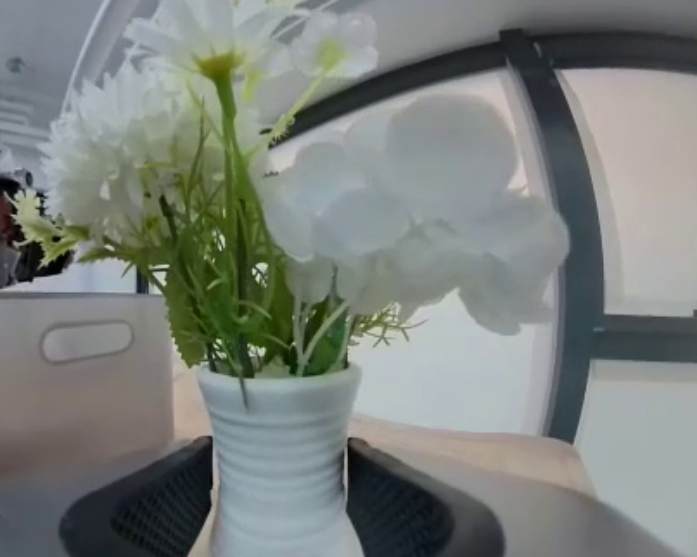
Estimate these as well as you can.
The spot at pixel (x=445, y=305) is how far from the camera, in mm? 785 mm
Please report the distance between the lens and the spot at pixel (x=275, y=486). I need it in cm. 6 cm
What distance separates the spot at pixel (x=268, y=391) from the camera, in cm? 6 cm
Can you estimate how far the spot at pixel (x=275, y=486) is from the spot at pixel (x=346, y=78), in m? 1.13 m
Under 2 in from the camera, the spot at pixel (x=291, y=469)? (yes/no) No
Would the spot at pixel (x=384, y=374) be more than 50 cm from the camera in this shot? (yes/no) Yes
